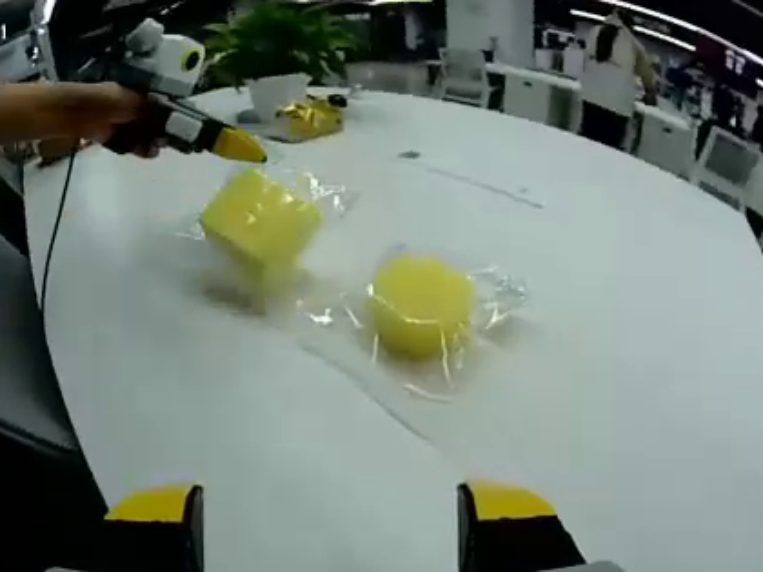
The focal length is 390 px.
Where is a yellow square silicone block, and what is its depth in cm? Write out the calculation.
Position in the image: (258, 218)
Endpoints: (235, 259), (282, 186)
Size in the image = √((282 - 235)² + (259 - 186)²) = 87 px
True size ≈ 7.9 cm
Distance from the camera = focal length · true size / size in the image = 390 · 7.9 / 87 = 35.4 cm
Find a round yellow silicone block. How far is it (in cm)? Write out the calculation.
Position in the image: (420, 300)
Endpoints: (370, 303), (472, 312)
Size in the image = √((472 - 370)² + (312 - 303)²) = 102 px
True size ≈ 7.3 cm
Distance from the camera = focal length · true size / size in the image = 390 · 7.3 / 102 = 27.9 cm
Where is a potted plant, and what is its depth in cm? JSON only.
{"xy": [278, 46], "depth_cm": 70.3}
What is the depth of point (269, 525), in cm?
18.9
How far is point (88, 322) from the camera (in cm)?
33.7
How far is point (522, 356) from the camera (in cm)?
26.4
